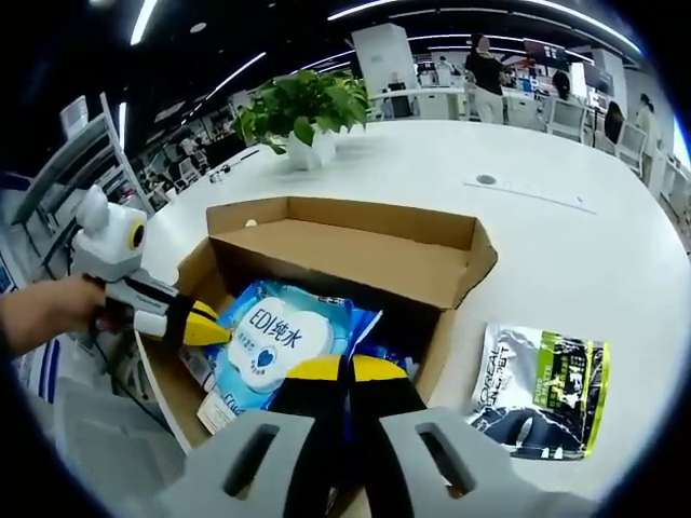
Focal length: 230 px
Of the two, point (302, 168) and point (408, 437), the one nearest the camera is point (408, 437).
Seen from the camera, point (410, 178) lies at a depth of 42.3 centimetres.
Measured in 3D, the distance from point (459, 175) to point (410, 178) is 10.1 centimetres.
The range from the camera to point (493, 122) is 183.5 centimetres.
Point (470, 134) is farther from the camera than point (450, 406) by 44.1 centimetres.
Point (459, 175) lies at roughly 39.2 centimetres from the camera.
